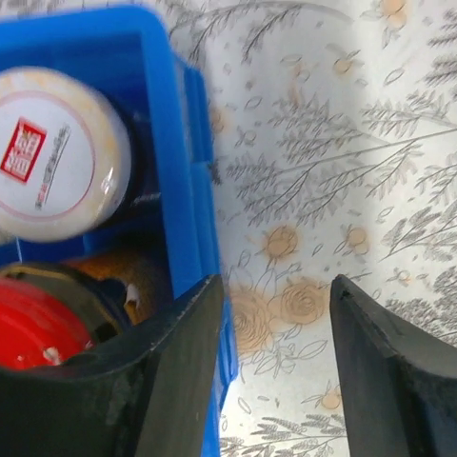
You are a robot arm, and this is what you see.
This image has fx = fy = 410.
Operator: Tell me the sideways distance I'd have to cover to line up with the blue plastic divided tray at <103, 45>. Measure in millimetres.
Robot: left by 68
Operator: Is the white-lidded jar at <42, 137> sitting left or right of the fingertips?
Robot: left
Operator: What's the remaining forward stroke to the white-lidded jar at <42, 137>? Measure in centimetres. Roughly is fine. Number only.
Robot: 4
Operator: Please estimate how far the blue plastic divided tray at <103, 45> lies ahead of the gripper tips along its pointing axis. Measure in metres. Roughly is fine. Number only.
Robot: 0.08
